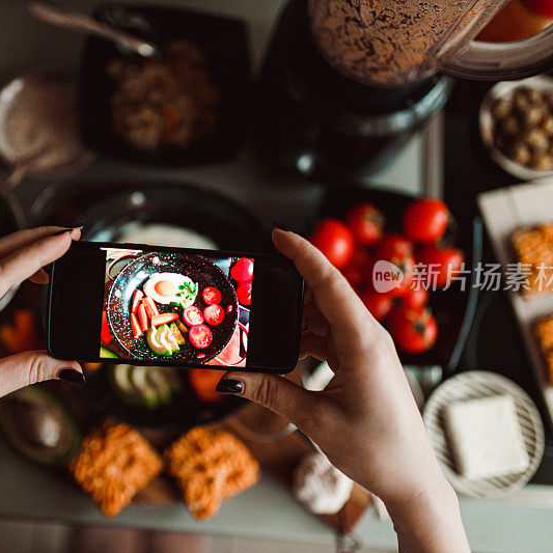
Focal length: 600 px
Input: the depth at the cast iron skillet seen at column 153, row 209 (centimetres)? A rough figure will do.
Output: 57cm
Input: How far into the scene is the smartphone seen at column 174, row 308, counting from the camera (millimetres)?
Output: 394mm
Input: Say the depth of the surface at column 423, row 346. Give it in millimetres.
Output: 529mm
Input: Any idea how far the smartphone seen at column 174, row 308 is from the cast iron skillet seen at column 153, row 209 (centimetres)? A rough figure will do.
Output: 19cm
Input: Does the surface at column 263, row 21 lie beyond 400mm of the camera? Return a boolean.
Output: true
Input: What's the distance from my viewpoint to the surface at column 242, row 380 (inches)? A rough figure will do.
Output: 15in
